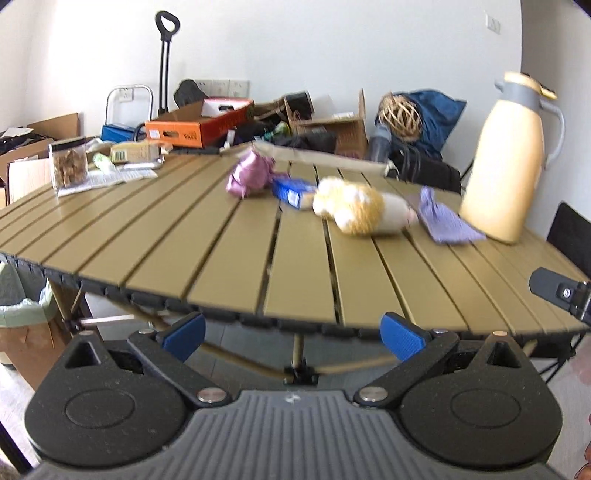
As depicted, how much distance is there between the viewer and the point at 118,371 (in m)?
0.060

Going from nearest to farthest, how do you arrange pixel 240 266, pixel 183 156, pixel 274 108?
pixel 240 266
pixel 183 156
pixel 274 108

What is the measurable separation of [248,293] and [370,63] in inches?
47.96

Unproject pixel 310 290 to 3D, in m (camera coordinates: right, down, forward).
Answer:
(0.014, 0.036, 0.230)

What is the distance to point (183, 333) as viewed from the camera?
10.5cm

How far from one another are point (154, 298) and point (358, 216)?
22.9cm

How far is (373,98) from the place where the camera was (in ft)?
3.523

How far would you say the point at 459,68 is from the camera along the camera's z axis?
0.954m

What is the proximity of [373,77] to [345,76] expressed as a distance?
0.416ft

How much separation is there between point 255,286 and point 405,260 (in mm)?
177

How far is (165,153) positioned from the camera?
0.684 m

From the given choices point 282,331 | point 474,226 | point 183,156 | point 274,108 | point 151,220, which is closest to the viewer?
point 282,331

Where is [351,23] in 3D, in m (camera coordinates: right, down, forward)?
(0.256, -0.996, 0.910)

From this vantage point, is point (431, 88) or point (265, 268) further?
point (431, 88)

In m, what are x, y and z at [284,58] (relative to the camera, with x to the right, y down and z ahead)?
(-0.041, -0.826, 1.009)

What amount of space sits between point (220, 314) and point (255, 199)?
0.243 metres

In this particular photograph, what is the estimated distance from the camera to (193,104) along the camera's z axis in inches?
35.63

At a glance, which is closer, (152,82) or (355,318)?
(355,318)

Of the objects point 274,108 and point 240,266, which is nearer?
point 240,266

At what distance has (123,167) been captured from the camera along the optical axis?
0.523 m

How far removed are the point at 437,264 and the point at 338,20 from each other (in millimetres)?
1197

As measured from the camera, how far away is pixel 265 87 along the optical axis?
3.528 feet

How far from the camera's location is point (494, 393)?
4.9cm
